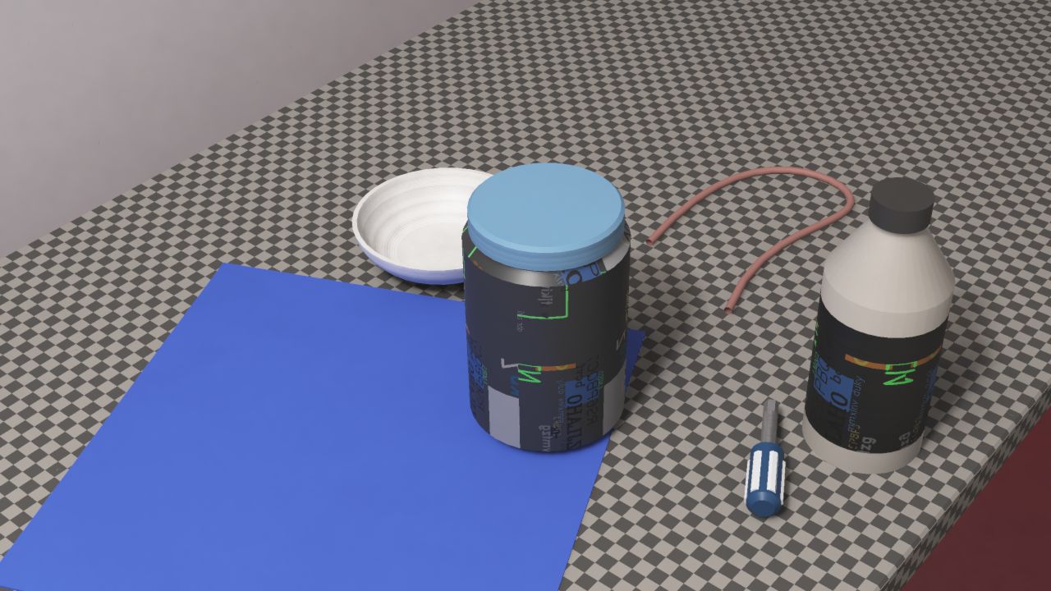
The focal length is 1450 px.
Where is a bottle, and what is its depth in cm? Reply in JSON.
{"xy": [878, 335], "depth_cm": 71.7}
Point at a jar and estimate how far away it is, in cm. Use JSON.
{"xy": [546, 305], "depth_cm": 71.9}
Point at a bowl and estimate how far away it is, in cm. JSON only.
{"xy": [418, 223], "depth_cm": 95.3}
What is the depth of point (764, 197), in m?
0.983
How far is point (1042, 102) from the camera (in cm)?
107.9
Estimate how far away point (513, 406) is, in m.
0.766
